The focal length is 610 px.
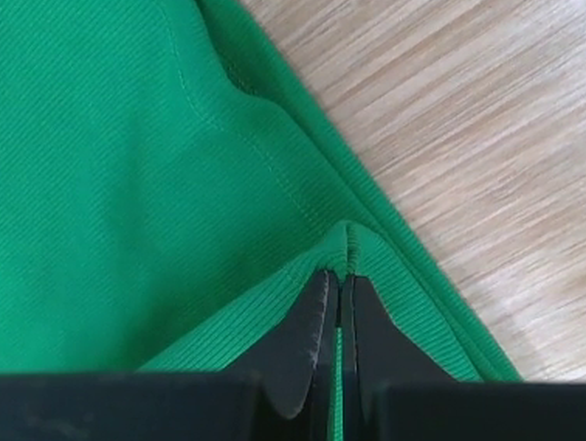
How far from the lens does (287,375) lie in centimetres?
8.5

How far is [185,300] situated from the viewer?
209 mm

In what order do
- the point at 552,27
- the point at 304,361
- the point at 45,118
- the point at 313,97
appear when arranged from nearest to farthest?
the point at 304,361 → the point at 552,27 → the point at 313,97 → the point at 45,118

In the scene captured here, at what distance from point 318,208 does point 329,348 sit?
8.9 centimetres

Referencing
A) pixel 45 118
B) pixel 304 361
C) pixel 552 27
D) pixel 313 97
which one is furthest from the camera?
pixel 45 118

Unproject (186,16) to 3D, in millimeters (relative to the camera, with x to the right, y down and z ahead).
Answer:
(-30, -57, 174)

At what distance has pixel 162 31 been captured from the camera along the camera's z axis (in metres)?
0.180

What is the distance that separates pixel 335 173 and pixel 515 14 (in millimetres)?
66

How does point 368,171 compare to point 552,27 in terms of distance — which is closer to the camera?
point 552,27

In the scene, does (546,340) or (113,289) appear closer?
(546,340)

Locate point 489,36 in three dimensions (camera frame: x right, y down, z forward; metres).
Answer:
(0.053, -0.050, 0.159)

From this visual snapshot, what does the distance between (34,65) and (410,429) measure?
7.54 inches

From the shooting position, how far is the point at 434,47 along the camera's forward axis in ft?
0.537

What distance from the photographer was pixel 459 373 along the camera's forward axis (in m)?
0.185

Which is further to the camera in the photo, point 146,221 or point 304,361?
point 146,221

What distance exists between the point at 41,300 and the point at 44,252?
0.068ft

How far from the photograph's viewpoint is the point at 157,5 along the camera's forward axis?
0.580 ft

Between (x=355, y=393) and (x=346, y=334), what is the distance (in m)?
0.026

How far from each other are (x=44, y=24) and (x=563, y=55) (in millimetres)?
151

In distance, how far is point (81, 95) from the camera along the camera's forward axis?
7.64 inches

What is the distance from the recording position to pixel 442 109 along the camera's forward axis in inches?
6.65

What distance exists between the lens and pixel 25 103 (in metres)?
0.199

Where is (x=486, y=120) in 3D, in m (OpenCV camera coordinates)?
(0.054, -0.028, 0.167)
